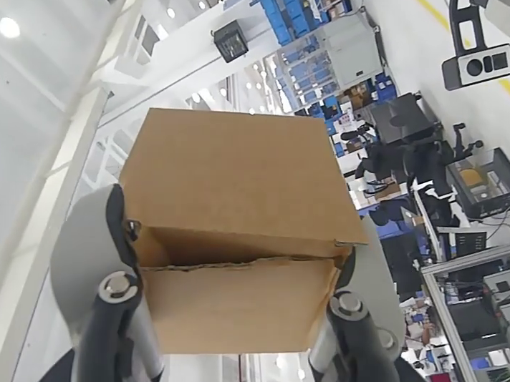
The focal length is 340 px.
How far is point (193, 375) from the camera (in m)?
8.007
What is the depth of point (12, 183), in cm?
611.0
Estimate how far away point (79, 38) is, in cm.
776.9
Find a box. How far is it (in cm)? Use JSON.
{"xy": [246, 214], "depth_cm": 10.9}
